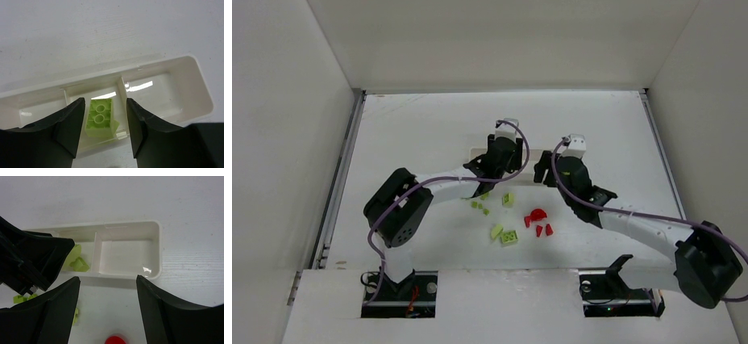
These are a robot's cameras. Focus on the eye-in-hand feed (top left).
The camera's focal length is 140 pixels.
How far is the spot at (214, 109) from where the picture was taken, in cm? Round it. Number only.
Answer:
19
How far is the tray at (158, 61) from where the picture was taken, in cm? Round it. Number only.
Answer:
20
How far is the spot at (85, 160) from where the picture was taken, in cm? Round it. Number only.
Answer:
21
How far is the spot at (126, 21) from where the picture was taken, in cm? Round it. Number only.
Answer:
28
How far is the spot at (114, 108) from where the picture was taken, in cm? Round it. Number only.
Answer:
23
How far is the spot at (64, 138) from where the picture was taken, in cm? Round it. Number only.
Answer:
9
